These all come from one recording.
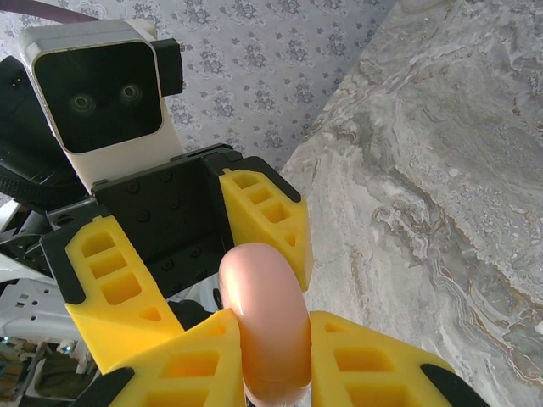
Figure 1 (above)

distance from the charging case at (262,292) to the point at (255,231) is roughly 43 mm
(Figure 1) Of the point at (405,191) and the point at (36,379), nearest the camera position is the point at (405,191).
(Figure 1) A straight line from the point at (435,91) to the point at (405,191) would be 149 mm long.
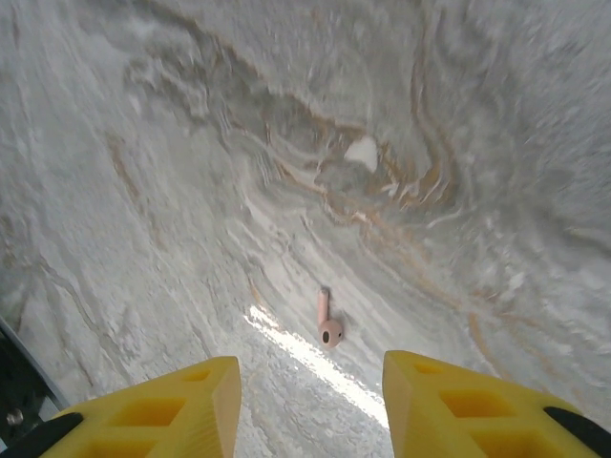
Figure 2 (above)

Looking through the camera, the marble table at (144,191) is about 294 mm away.
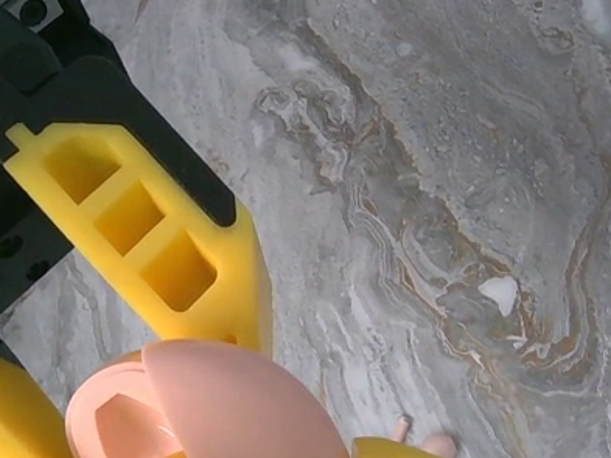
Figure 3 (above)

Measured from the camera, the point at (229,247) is 100 mm away.
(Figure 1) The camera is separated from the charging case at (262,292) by 84 mm.
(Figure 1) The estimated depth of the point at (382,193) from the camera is 443 mm.
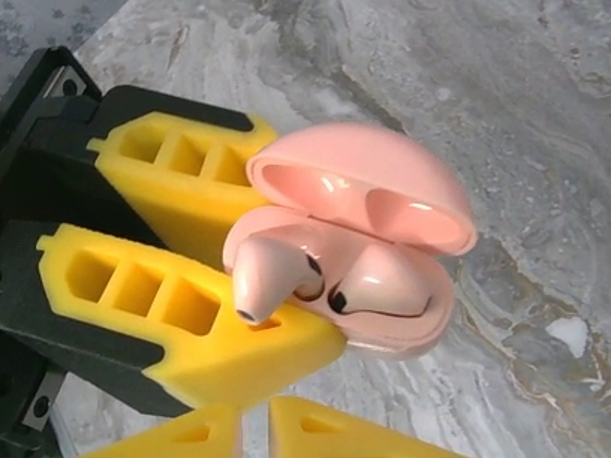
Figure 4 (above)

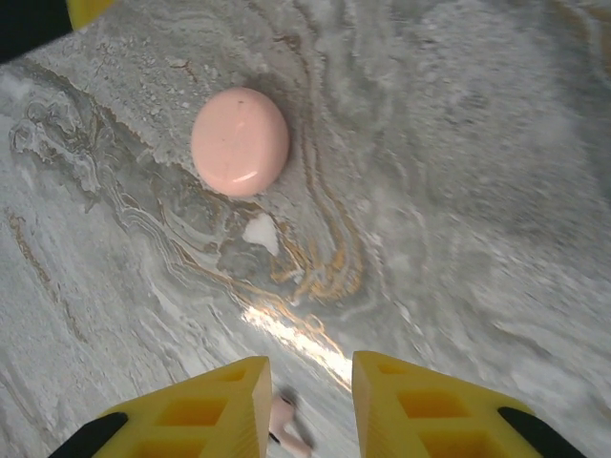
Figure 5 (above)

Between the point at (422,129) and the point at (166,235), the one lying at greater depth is the point at (166,235).
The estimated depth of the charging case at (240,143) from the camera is 162 mm.
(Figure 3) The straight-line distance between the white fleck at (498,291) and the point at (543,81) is 131 mm.
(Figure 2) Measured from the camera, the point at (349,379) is 215 mm away.
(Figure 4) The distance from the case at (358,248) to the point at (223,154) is 40 mm.
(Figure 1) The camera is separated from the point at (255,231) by 125 mm.
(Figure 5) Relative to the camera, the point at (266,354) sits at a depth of 191 mm.
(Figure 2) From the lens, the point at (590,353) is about 167 mm away.
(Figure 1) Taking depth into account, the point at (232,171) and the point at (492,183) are 298 mm apart.
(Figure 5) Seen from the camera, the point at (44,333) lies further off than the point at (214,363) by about 68 mm.
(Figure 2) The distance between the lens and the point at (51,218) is 344 mm.
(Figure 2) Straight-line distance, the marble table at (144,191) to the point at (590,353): 300 mm.
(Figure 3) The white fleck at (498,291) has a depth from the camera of 330 mm.
